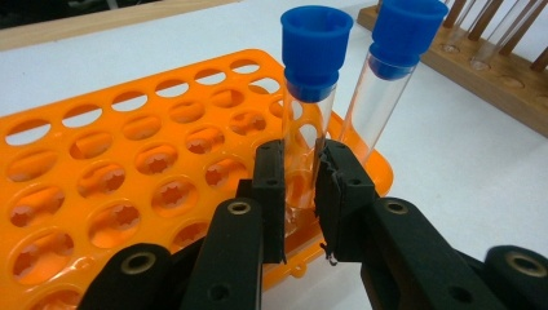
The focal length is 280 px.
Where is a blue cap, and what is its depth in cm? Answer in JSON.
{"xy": [306, 61], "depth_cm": 5.5}
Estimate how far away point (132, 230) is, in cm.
10.2
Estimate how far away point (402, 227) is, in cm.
6.2
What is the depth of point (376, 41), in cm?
7.7
